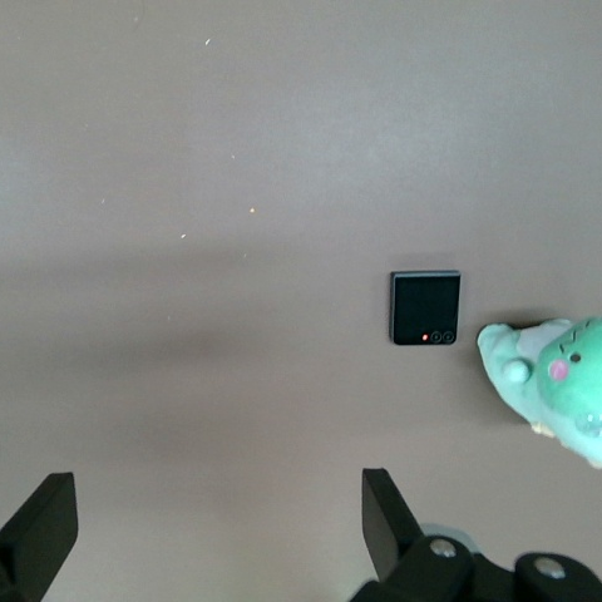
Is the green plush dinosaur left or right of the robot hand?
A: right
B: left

A

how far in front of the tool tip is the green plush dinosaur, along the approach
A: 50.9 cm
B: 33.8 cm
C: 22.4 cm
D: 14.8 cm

C

